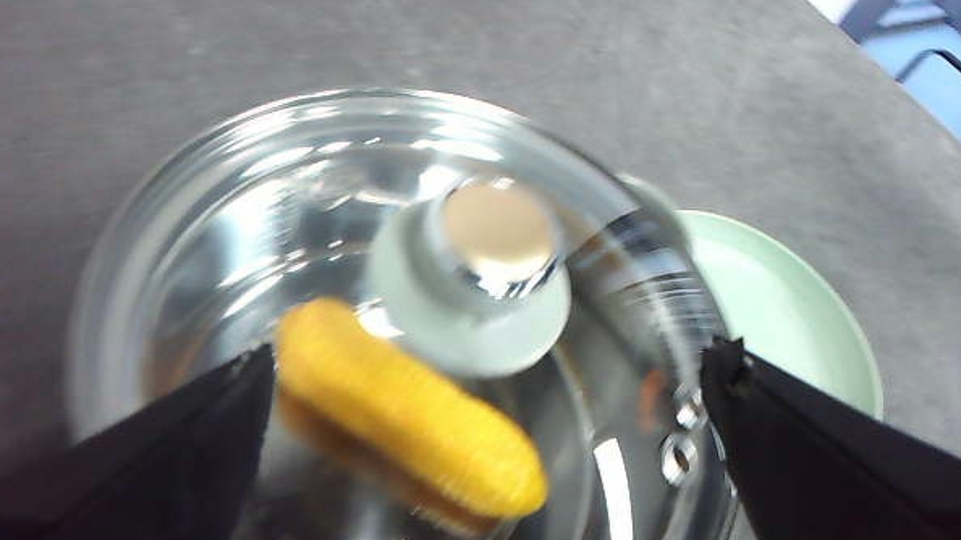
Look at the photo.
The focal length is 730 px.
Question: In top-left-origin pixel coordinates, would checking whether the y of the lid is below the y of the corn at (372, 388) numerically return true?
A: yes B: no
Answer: A

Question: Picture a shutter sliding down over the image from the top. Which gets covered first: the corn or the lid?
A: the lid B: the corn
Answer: A

